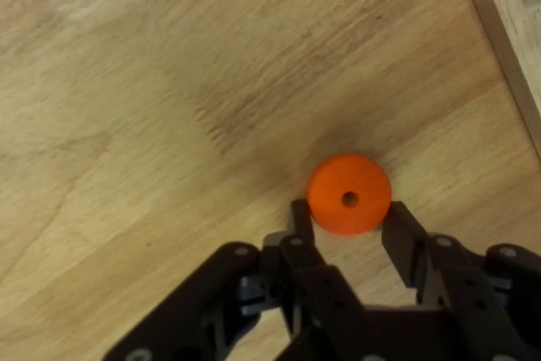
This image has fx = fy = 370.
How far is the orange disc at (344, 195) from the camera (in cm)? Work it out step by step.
Physical size ≈ 3.5 cm
Edges: (310, 207), (389, 181)
Size in the image = √((389 - 310)² + (207 - 181)²) = 83 px
Distance from the camera = focal length × physical size / size in the image = 370 × 3.5 / 83 = 15.6 cm
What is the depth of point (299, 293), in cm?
10.0
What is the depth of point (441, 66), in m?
0.162
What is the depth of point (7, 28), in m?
0.141
